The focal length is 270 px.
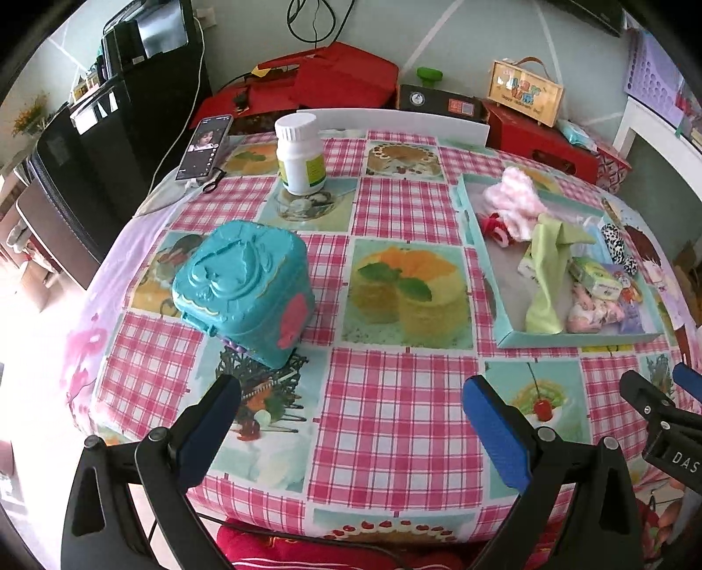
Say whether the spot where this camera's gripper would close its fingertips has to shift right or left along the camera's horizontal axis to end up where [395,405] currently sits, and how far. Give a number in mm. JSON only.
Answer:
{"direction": "right", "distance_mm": 34}

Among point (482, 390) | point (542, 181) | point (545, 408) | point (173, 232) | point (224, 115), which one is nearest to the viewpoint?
point (482, 390)

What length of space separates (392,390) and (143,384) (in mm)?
230

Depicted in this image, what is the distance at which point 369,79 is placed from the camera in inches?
15.85

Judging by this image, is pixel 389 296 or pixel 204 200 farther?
pixel 204 200

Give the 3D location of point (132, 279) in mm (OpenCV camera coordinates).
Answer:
(-271, -28, 255)

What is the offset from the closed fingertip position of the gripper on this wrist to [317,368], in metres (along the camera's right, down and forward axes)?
(-0.025, 0.018, 0.077)

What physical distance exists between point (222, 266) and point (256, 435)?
0.123m

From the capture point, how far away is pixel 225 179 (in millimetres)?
362

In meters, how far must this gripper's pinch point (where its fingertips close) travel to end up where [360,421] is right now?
0.072

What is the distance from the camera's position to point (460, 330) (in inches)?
8.60

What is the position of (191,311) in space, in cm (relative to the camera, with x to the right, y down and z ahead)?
(-9.5, 0.6, 14.2)

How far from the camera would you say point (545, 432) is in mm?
62

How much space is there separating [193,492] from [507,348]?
0.286 meters

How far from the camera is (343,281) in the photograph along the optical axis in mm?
249

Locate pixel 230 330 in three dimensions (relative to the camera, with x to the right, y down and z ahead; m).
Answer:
(-0.066, 0.016, 0.138)

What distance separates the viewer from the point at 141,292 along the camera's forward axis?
244 mm

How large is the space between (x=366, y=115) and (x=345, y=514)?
603 mm

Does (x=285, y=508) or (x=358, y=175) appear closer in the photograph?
(x=285, y=508)

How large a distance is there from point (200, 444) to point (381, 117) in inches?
22.55

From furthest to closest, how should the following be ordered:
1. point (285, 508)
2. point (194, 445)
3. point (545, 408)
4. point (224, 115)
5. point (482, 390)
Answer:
point (224, 115), point (545, 408), point (285, 508), point (482, 390), point (194, 445)

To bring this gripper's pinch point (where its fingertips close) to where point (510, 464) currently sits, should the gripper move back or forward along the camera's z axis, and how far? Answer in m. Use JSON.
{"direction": "back", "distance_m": 0.070}

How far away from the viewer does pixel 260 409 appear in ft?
0.614

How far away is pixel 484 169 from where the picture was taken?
14.24 inches

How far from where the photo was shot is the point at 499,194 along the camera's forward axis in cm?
26.1

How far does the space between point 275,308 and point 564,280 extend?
305 mm

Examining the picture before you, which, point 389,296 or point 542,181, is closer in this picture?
point 389,296
